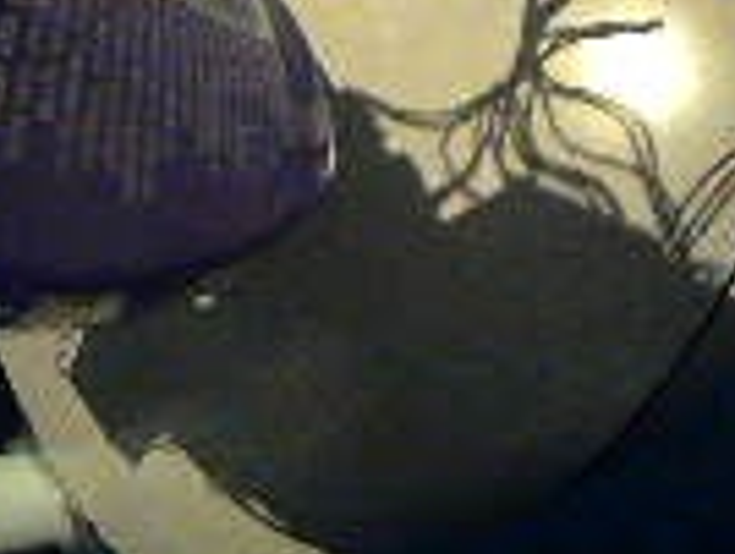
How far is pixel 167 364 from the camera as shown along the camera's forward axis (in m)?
0.18

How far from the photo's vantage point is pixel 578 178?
0.349 feet

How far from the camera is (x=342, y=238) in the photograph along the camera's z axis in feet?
0.45

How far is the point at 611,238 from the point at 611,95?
0.04 metres

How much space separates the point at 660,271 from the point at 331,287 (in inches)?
3.73

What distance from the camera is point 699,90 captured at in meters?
0.09

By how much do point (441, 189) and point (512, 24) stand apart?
2.10 inches

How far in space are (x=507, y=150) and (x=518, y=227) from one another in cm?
2.1

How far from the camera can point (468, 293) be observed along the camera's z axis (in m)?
0.12

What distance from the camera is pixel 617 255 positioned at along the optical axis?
0.11 meters

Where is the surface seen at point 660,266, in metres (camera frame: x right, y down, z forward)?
(0.075, 0.006, 0.103)

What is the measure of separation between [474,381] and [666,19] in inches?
4.48

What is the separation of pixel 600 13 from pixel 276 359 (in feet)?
0.50

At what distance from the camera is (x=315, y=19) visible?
12.6 centimetres

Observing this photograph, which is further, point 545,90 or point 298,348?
point 298,348

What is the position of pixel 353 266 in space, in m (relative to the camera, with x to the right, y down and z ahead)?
(-0.004, -0.003, 0.137)

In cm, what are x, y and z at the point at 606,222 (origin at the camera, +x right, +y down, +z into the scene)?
(6.2, -0.8, 10.6)

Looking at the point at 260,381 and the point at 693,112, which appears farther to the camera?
the point at 260,381

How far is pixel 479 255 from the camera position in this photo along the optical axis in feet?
0.40

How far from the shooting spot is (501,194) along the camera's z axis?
4.54 inches

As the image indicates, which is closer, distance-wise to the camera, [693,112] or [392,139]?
[693,112]
